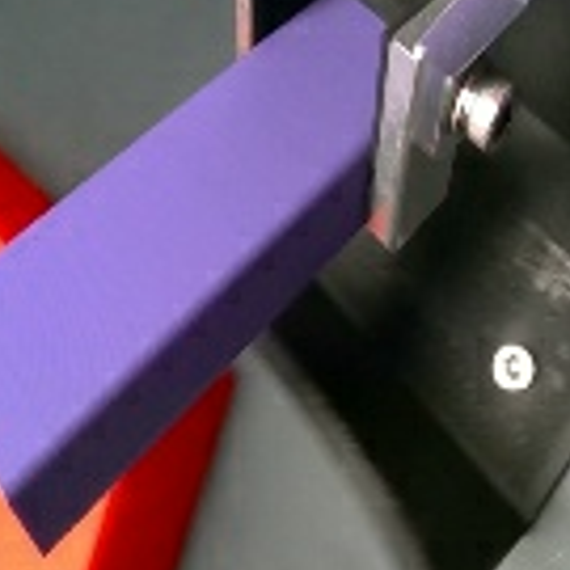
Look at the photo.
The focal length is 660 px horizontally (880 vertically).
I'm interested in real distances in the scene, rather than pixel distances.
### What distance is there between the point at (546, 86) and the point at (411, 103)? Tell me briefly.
It comes to 68mm.

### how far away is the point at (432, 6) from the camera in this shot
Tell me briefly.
Somewhere near 127mm.

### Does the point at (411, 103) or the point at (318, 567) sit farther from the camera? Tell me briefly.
The point at (318, 567) lies farther out.

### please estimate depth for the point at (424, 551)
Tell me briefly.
The point at (424, 551) sits about 141mm away.

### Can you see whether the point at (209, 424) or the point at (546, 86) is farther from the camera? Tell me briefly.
My answer is the point at (209, 424).

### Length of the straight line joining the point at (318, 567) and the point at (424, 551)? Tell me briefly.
Straight line: 95mm.

